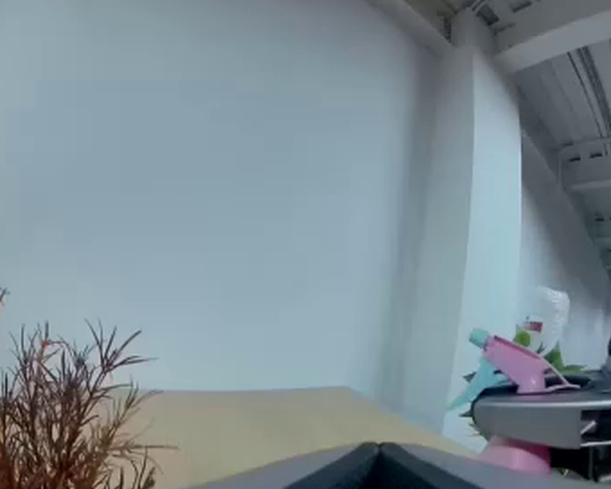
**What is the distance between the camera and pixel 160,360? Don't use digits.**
Sixty-six centimetres.

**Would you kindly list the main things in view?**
Wall, column, ceiling beams, tan surface, plants, spray bottle, grey equipment

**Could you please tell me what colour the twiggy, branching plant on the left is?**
The twiggy plant on the left is reddish-brown.

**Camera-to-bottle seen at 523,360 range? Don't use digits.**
Thirteen centimetres.

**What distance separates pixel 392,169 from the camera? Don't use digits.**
One hundred seven centimetres.

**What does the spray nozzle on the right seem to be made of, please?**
The spray nozzle seems to be made of plastic.

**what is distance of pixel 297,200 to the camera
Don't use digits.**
Eighty-eight centimetres.

